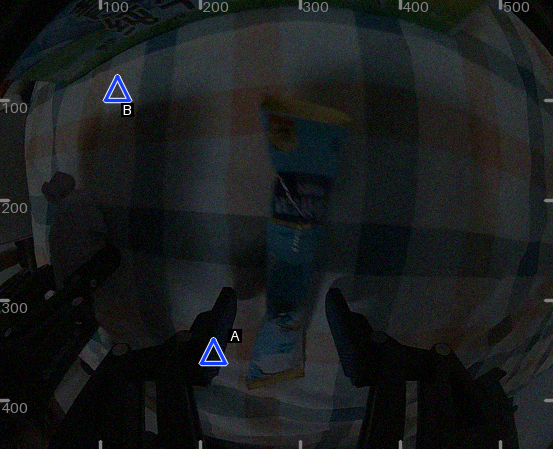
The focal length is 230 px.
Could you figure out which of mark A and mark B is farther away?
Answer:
mark B
